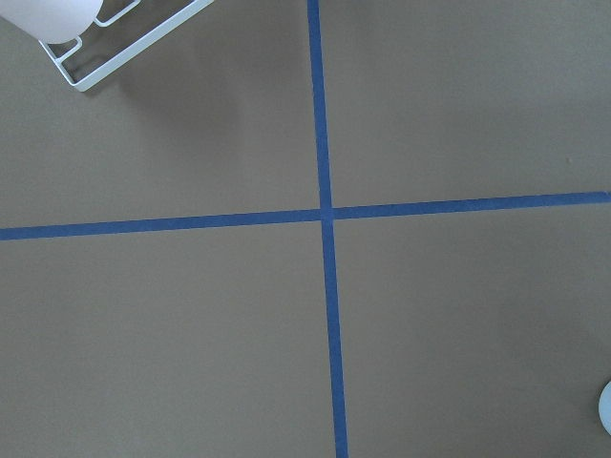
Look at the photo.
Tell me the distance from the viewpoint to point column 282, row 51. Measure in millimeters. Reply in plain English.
383 mm, roughly.
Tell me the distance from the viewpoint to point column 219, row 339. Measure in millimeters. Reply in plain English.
370 mm, roughly.
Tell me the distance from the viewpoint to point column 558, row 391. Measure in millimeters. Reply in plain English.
362 mm, roughly.
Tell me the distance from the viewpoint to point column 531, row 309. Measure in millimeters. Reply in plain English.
366 mm, roughly.
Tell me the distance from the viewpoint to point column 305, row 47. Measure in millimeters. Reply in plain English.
383 mm, roughly.
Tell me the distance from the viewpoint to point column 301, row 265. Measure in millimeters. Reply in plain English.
372 mm, roughly.
